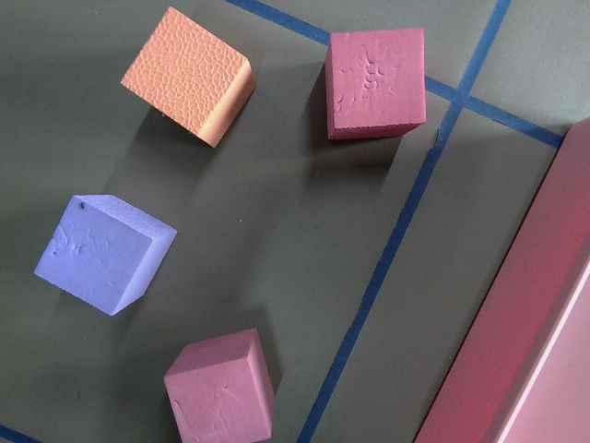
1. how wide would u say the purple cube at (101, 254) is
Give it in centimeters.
About 7.7 centimeters, judging by the image.
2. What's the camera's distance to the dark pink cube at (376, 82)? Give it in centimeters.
Somewhere near 27.7 centimeters.
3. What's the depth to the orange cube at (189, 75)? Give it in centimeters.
Looks like 27.5 centimeters.
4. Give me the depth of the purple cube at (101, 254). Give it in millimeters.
Roughly 283 millimeters.
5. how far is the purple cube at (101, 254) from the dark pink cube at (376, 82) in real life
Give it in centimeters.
They're about 21.3 centimeters apart.
